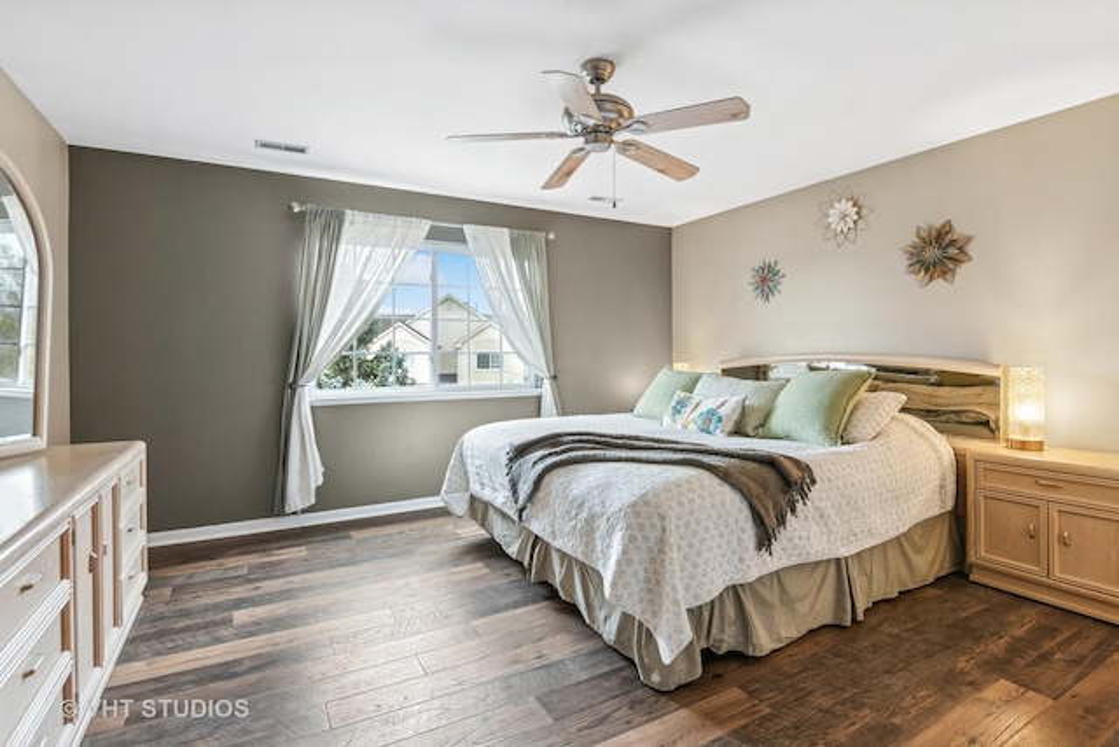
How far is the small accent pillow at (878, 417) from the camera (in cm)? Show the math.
Edges: (893, 391), (844, 444)
True size ≈ 38.8 cm
Apparent size = √((893 − 844)² + (444 − 391)²) = 72 px
Focal length ≈ 560 px
Depth = focal length × true size ÷ apparent size = 560 × 38.8 ÷ 72 = 301.8 cm
